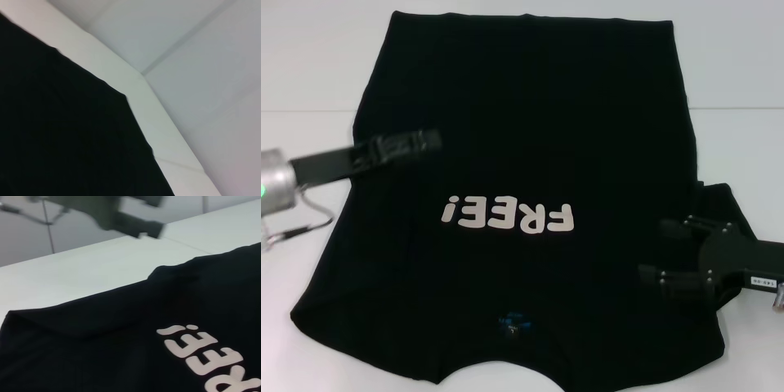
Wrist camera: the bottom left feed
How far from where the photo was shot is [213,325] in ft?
1.478

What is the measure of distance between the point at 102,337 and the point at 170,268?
201 mm

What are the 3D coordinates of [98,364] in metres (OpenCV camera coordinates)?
(-0.033, 0.074, 0.406)

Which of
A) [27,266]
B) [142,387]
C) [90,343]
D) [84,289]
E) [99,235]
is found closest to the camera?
[142,387]

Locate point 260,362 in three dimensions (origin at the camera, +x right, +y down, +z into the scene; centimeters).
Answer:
(12.7, 6.7, 37.5)

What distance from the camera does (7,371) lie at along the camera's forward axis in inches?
16.29

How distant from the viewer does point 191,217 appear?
3.140 feet

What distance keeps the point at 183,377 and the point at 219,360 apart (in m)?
0.044

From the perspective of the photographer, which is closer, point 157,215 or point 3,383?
point 3,383

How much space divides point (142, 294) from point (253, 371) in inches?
8.36

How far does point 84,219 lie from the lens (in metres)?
0.883

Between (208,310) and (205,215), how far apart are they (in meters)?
0.523

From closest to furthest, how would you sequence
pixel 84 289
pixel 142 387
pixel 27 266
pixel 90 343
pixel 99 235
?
pixel 142 387, pixel 90 343, pixel 84 289, pixel 27 266, pixel 99 235

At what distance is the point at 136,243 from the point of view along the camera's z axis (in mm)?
798

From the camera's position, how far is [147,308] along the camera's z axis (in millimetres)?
501

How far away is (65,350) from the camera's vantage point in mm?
439

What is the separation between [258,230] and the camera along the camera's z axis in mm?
786

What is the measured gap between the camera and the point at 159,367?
1.267ft

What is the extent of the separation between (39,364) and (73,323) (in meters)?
0.084

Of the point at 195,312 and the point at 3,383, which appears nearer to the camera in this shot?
the point at 3,383

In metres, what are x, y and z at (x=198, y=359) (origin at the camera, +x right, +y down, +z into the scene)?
(0.069, 0.067, 0.392)

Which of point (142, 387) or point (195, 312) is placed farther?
point (195, 312)

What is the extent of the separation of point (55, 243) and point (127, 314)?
1.458 feet
